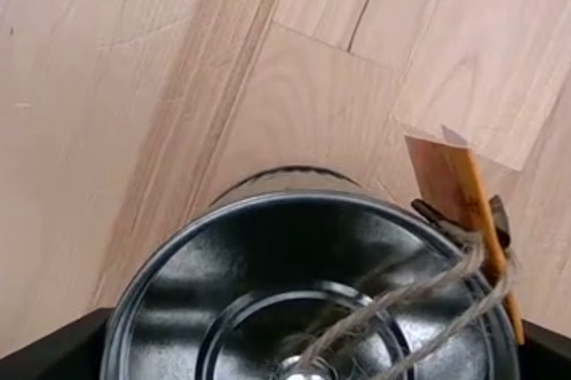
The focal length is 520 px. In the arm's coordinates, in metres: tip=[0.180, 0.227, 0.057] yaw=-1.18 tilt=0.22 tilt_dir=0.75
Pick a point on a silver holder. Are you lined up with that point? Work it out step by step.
Silver holder: at (307, 353)
Where the gripper would land: (308, 337)
Offset right in the image ≈ -0.001 m
Offset up in the image ≈ 0.006 m (measured parallel to the ground, though from here the point appears below the landing spot)
Image right, in the arm's axes = (cos(yaw), sin(yaw)) = (cos(-1.18), sin(-1.18)) = (0.381, -0.925)
Image up, in the arm's axes = (-sin(yaw), cos(yaw)) = (0.925, 0.381)
Move = offset right * image right + offset up * image up = -0.001 * (0.381, -0.925) + 0.006 * (0.925, 0.381) = (0.005, 0.003) m
Goal = tip + move = (0.180, 0.227) + (0.005, 0.003) = (0.185, 0.230) m
Distance to move = sqrt(0.005^2 + 0.003^2) = 0.006 m
Lined up (within 0.02 m)? 0.006 < 0.02, so yes
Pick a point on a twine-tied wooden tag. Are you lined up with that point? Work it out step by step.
Twine-tied wooden tag: at (464, 215)
Where the gripper would land: (308, 337)
Offset right in the image ≈ 0.029 m
Offset up in the image ≈ 0.026 m
Image right, in the arm's axes = (cos(yaw), sin(yaw)) = (cos(-1.18), sin(-1.18)) = (0.381, -0.925)
Image up, in the arm's axes = (-sin(yaw), cos(yaw)) = (0.925, 0.381)
Move = offset right * image right + offset up * image up = 0.029 * (0.381, -0.925) + 0.026 * (0.925, 0.381) = (0.035, -0.017) m
Goal = tip + move = (0.180, 0.227) + (0.035, -0.017) = (0.215, 0.210) m
Distance to move = sqrt(0.035^2 + (-0.017)^2) = 0.039 m
Lined up (within 0.02 m)? 0.039 >= 0.02, so no
